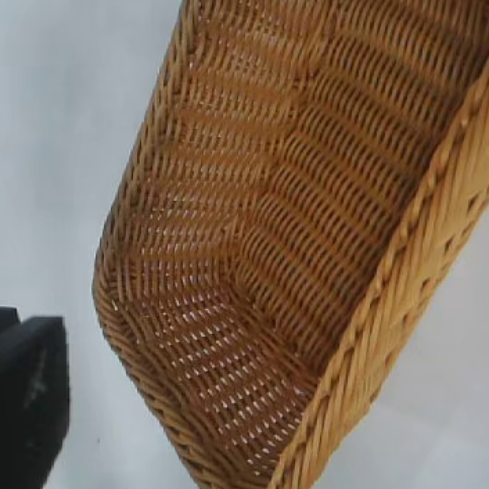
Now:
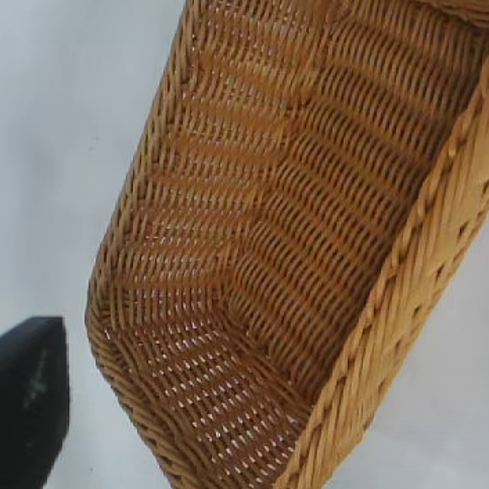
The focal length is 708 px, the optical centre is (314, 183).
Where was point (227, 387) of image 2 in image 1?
[234, 358]
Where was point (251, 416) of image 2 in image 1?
[258, 387]
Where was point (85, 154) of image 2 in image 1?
[91, 126]
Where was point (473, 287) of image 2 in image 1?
[481, 260]
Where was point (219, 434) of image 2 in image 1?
[226, 404]
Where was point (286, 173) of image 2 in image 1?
[293, 146]
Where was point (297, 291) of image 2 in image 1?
[304, 264]
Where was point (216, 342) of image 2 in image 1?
[223, 315]
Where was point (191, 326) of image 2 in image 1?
[198, 298]
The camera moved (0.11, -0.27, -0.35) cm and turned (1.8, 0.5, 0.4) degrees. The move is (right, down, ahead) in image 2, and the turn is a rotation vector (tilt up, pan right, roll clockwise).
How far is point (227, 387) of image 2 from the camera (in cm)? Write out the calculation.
In image 1: (234, 358)
Lens distortion: small
Without the rotation = (234, 358) rotated by (-1.8, -0.5, -0.4) degrees = (228, 383)
Disparity in y = 383 − 387 = -4 px, too small to triangulate
Estimated depth ≈ 37.4 cm
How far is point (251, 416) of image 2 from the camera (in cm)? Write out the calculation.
In image 1: (258, 387)
Lens distortion: small
Without the rotation = (258, 387) rotated by (-1.8, -0.5, -0.4) degrees = (253, 412)
Disparity in y = 412 − 416 = -4 px, too small to triangulate
Estimated depth ≈ 35.9 cm
